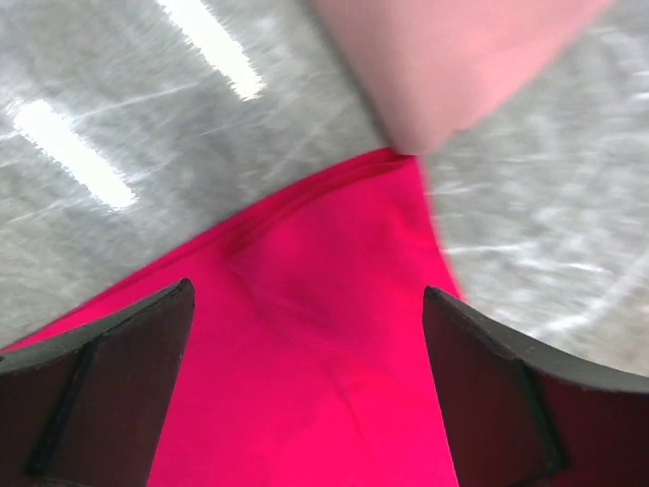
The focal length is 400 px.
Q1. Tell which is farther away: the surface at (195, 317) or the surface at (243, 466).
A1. The surface at (243, 466)

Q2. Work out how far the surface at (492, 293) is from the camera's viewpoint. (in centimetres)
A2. Approx. 30.4 cm

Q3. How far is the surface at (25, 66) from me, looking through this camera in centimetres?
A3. Approx. 17.8 cm

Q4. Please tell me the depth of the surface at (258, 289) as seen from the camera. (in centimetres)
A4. Approx. 24.8 cm

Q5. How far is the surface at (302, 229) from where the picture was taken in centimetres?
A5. Approx. 24.2 cm

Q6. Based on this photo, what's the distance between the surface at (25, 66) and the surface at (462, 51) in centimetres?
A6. Approx. 20.3 cm

